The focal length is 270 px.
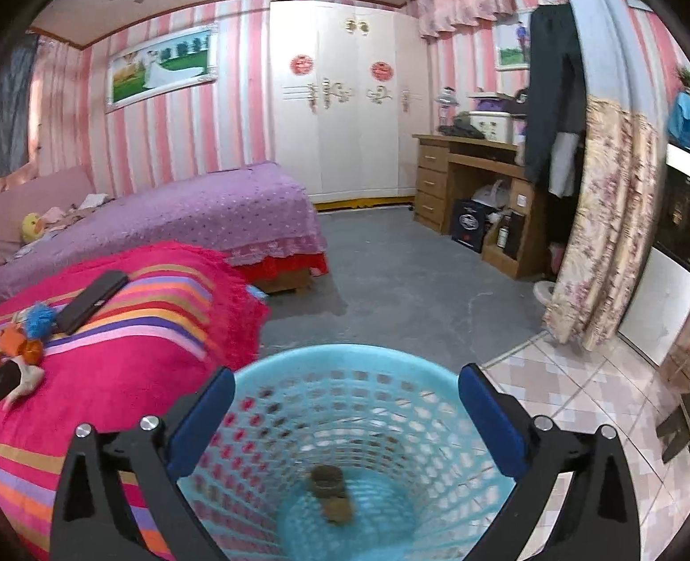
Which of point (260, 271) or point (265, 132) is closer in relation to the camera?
point (260, 271)

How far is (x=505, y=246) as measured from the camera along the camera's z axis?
1377 mm

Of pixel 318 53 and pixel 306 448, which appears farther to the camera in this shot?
pixel 318 53

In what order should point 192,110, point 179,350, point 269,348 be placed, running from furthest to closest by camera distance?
point 192,110, point 269,348, point 179,350

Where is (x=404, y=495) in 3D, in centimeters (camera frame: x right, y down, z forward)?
(8.0, 29.0, 27.9)

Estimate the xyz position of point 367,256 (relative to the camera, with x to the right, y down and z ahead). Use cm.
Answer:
(13.0, -14.0, 160.4)

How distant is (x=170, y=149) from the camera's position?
86.50 inches

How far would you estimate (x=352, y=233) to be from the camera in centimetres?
197.1

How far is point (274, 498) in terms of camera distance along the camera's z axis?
248 mm

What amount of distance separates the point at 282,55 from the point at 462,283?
226.0cm

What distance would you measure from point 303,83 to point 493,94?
1.521m

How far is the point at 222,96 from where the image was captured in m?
2.138

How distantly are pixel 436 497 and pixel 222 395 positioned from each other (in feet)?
0.871

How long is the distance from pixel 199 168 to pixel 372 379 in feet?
9.702

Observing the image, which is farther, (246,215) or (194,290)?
(246,215)

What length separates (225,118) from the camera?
7.437 ft

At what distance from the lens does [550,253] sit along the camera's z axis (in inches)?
50.34

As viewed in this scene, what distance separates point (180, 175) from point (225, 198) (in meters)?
2.058

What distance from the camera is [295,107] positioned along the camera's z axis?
1.958 metres

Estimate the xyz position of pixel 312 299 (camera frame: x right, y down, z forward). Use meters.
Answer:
(-0.148, 0.085, 1.226)

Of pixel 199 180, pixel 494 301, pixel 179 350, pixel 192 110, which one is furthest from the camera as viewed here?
pixel 192 110

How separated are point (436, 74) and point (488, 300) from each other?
2.372 m

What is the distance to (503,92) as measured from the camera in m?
1.487
